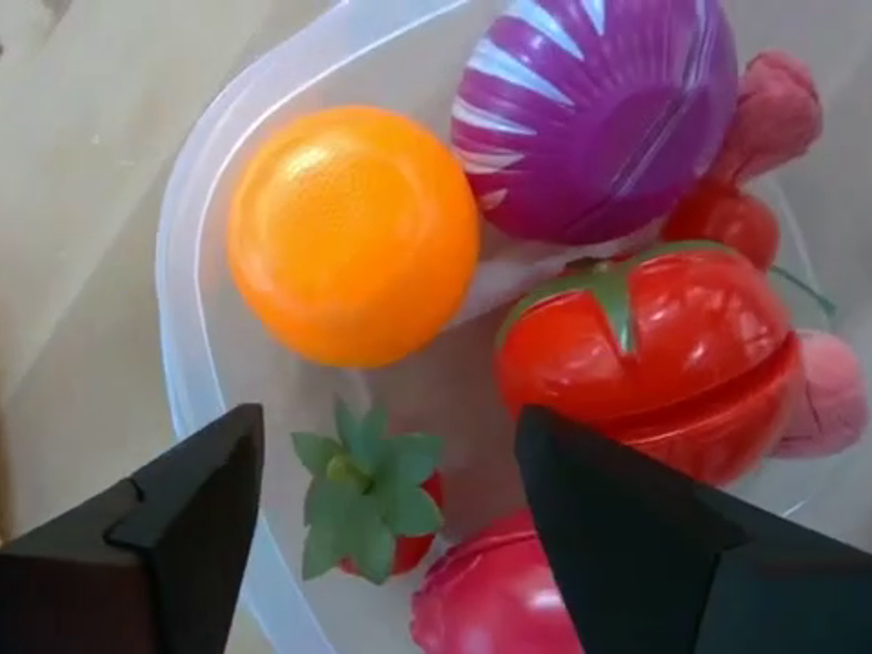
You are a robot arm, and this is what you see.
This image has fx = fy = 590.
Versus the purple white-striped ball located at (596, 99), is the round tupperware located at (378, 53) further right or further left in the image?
left
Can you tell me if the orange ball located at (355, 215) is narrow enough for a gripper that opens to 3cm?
No.
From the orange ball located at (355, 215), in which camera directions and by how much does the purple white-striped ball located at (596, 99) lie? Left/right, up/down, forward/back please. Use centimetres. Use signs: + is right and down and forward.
(4.0, -1.8, -0.7)
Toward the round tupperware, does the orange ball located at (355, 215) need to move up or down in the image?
up
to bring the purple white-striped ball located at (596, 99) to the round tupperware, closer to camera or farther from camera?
farther
